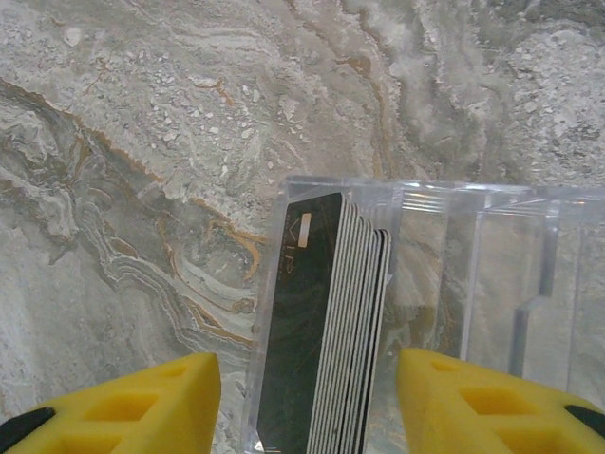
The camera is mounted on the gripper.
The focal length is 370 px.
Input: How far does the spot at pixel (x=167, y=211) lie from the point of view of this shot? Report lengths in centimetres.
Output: The spot at pixel (x=167, y=211) is at a depth of 17 centimetres.
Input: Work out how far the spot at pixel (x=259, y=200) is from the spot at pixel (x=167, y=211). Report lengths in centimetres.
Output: Taking depth into account, the spot at pixel (x=259, y=200) and the spot at pixel (x=167, y=211) are 4 centimetres apart.
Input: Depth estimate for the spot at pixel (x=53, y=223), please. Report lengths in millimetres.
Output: The camera is separated from the spot at pixel (x=53, y=223) by 184 millimetres.
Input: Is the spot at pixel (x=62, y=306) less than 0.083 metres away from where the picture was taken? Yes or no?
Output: no
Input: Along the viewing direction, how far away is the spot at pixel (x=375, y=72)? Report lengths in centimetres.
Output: The range from the camera to the spot at pixel (x=375, y=72) is 15 centimetres.
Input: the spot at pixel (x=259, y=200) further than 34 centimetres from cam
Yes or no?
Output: no
